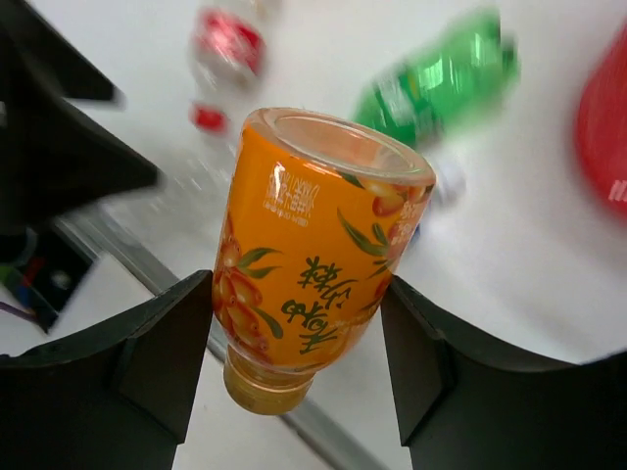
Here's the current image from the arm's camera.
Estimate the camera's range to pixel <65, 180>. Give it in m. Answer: 0.192
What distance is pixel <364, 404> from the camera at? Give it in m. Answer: 0.351
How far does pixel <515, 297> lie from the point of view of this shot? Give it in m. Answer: 0.323
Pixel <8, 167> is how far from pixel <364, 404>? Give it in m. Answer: 0.317
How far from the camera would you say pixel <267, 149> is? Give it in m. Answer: 0.096
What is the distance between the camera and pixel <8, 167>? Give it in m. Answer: 0.169
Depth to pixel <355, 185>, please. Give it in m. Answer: 0.093
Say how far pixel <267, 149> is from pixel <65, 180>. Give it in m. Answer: 0.149
